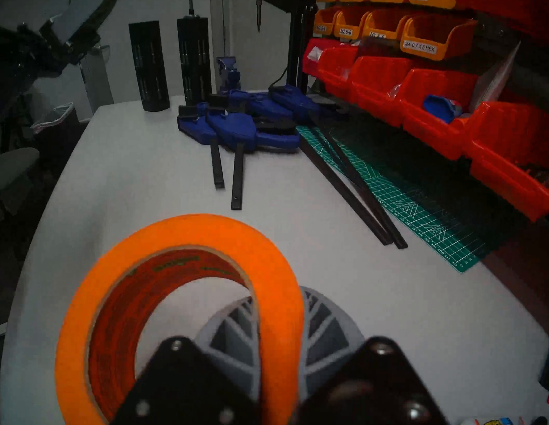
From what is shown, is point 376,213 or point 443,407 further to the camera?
point 376,213

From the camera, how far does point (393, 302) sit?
21.3cm

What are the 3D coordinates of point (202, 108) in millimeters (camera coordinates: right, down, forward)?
(-153, -221, 530)

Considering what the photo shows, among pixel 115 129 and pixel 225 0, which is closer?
pixel 115 129

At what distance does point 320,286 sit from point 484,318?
0.16 metres

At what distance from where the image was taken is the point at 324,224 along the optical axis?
292 mm

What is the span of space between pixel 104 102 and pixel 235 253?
2316 millimetres

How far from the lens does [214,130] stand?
429 millimetres

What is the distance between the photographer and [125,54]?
5.479 ft

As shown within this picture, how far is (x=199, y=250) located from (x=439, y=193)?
371mm

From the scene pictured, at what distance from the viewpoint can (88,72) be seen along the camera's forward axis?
64.66 inches

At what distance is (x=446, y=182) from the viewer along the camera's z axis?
382 millimetres

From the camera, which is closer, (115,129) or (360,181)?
(360,181)

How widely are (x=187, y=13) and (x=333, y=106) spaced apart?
1.81 metres

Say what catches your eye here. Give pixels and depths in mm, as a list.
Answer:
- green cutting mat (417, 206): 328 mm

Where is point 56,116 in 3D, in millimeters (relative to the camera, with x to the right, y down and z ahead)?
(-1516, -683, 1529)

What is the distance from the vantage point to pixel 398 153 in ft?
1.48

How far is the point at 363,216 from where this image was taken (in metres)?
0.30
